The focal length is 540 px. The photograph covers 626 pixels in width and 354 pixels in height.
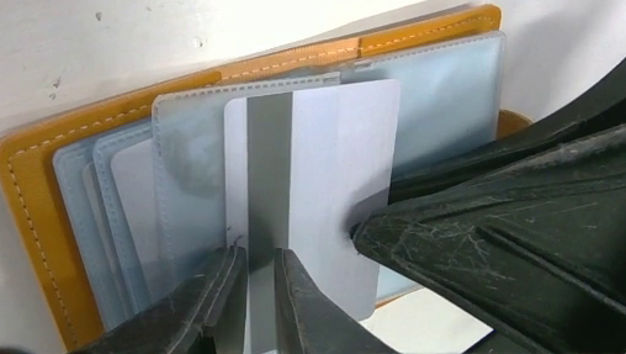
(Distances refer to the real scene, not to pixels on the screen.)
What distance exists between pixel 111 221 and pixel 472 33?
0.134 meters

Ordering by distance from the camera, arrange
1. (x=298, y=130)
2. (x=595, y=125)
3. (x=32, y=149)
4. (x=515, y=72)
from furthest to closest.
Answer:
(x=515, y=72)
(x=595, y=125)
(x=298, y=130)
(x=32, y=149)

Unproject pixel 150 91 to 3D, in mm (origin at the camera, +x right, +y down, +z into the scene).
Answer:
(-39, -20, 127)

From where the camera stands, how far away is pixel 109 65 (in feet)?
0.392

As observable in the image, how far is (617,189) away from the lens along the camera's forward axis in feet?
0.493

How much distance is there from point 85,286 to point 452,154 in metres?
0.125

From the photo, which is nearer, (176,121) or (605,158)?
(176,121)

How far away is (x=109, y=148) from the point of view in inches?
4.75

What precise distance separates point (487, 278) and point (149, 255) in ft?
0.320

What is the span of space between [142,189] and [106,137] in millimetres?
16

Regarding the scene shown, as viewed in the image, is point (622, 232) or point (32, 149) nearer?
point (32, 149)

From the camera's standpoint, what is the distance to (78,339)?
5.26 inches

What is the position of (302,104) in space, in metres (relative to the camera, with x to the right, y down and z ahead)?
(-0.003, -0.019, 0.142)

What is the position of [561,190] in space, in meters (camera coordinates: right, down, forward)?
(0.067, 0.004, 0.150)

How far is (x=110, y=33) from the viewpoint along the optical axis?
117 mm

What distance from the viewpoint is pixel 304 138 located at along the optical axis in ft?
0.480

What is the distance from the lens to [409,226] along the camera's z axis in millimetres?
157

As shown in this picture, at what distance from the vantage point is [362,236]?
0.159 meters

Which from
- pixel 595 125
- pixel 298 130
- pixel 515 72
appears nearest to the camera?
pixel 298 130

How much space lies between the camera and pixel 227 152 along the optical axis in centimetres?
13.7

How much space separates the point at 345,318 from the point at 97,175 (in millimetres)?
68

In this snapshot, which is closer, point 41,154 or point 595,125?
point 41,154
